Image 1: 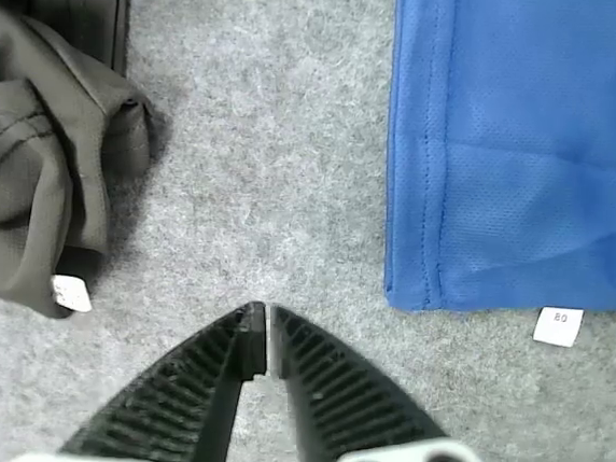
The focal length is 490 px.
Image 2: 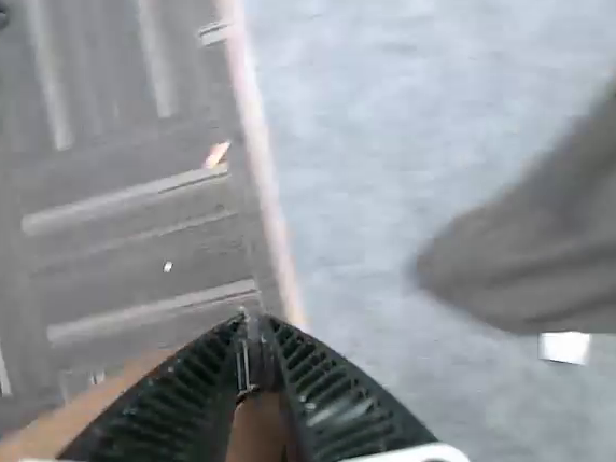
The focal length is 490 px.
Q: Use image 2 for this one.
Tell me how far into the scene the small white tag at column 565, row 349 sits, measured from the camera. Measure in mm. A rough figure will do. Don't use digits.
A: Two hundred fifteen millimetres.
